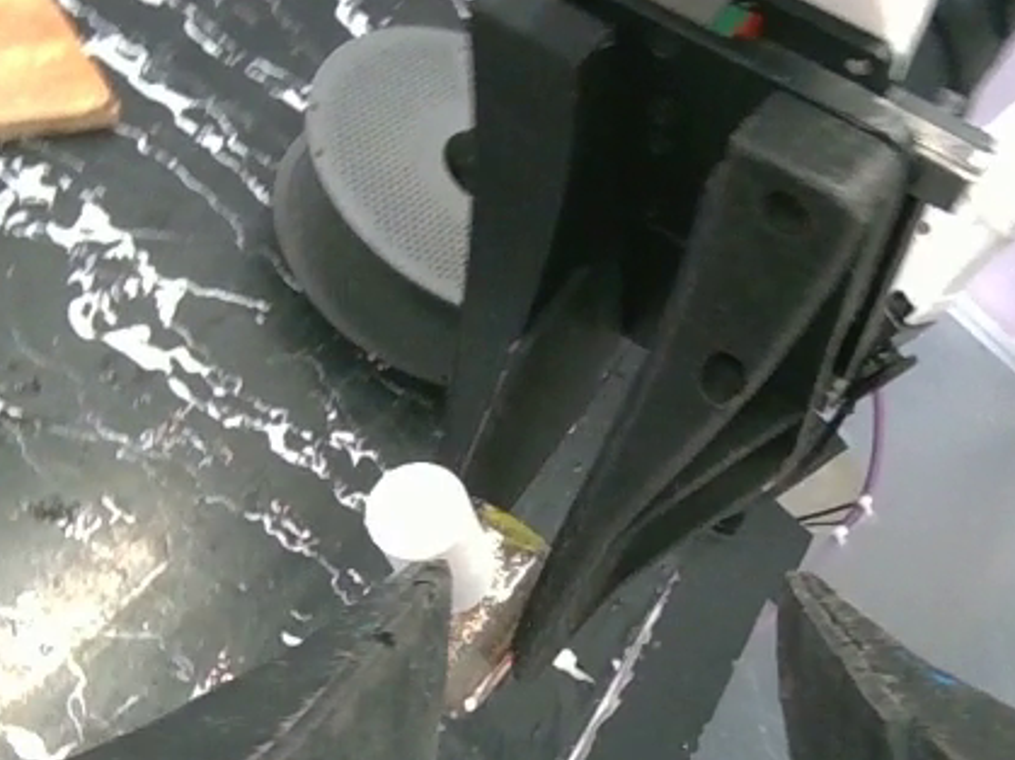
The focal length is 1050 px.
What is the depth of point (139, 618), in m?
0.427
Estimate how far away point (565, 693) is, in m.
0.513
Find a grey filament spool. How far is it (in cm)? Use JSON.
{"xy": [366, 197], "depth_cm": 50.5}
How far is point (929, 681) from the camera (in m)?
0.102
